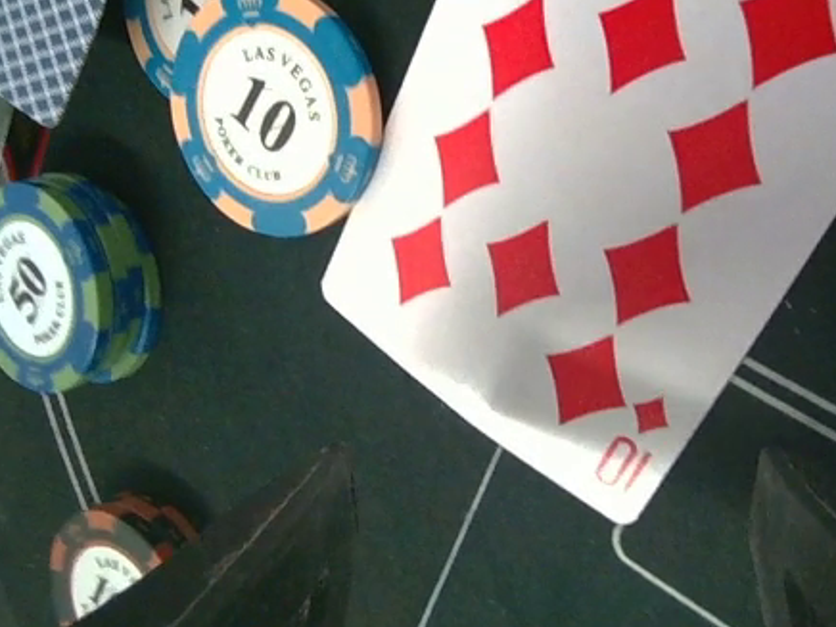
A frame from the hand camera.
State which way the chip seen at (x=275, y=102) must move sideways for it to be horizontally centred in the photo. Right.
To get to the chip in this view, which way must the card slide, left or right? Left.
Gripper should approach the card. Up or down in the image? Up.
